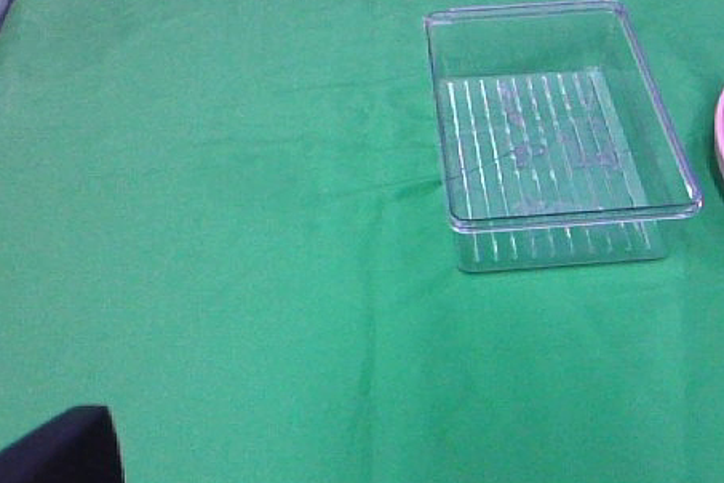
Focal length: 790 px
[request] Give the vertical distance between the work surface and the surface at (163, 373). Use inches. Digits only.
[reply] 0.0
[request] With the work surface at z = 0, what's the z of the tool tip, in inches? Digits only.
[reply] 9.5
